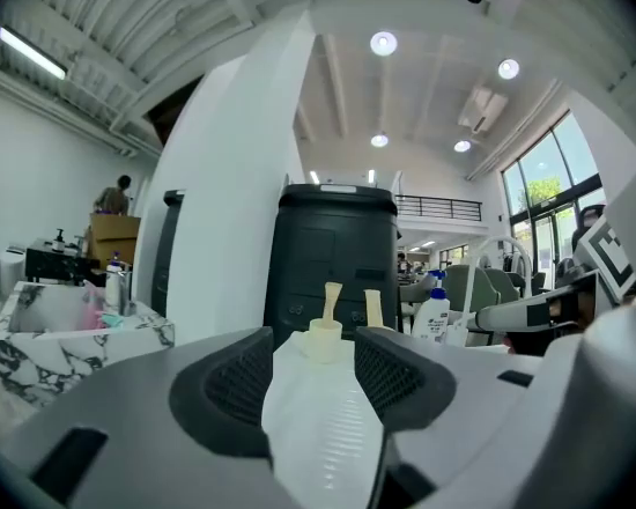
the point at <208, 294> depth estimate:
389 millimeters
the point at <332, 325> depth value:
436 millimeters
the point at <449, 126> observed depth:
3725 millimeters
